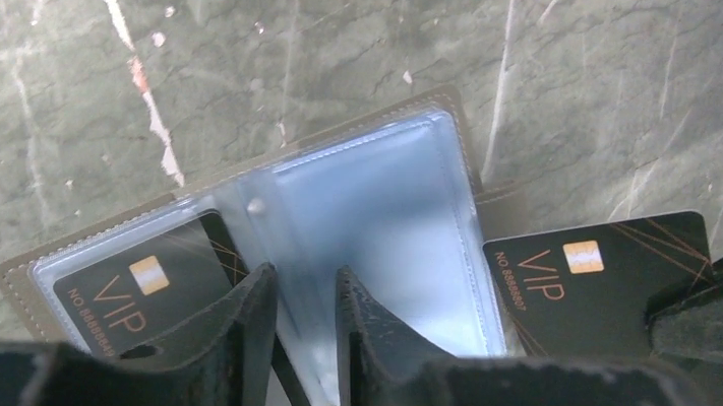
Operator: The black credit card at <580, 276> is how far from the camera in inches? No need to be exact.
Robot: 5 in
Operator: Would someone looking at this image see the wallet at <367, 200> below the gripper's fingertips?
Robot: no
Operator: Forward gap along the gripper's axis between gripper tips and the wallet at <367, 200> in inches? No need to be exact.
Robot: 1 in
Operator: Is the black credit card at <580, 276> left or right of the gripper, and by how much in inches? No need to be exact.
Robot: right by 3 in
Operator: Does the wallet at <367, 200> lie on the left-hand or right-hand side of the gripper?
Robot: right
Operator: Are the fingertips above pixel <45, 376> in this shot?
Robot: yes
